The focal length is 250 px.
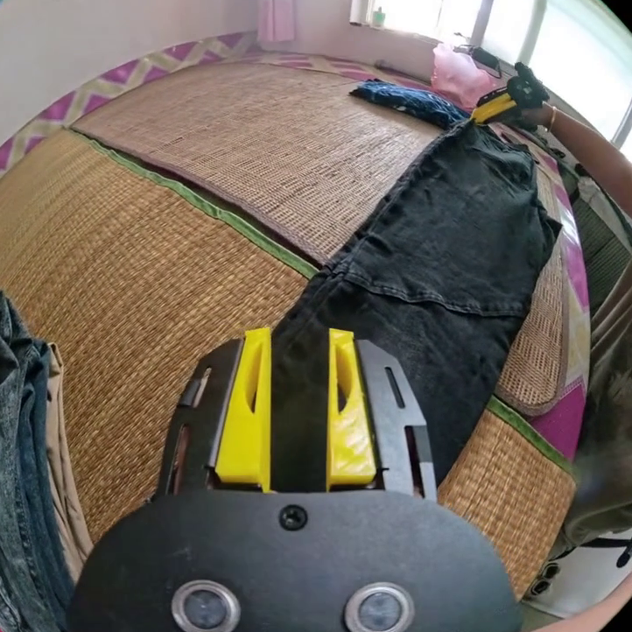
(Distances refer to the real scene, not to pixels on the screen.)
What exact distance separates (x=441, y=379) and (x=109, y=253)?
46.5 cm

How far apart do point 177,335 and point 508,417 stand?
1.306 ft

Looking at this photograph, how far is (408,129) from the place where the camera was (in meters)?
0.551

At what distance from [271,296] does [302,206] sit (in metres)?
0.164

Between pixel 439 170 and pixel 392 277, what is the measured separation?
13.79 inches

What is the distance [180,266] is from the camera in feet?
0.898

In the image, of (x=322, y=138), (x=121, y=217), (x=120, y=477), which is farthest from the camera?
(x=322, y=138)

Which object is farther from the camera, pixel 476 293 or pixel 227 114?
pixel 227 114

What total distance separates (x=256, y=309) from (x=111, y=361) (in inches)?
7.04

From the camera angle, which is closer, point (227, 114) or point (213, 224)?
point (213, 224)

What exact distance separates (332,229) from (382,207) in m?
0.100

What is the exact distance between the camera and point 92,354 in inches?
8.28

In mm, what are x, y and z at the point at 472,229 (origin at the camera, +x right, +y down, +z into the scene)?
(268, -149, 363)

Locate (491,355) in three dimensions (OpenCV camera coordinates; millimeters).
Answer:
(220, 47, 263)

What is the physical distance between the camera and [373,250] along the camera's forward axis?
1.021 ft

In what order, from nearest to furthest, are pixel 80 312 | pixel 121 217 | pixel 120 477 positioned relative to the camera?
1. pixel 120 477
2. pixel 80 312
3. pixel 121 217

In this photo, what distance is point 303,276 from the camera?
28.7 centimetres

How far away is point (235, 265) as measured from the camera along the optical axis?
28.4 centimetres

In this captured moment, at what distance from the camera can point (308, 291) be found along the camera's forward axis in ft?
0.897

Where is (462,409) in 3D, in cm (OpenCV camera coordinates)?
(16.1, 9.9, 23.1)

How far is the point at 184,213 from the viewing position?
316mm

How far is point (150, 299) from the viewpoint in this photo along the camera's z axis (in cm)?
24.9
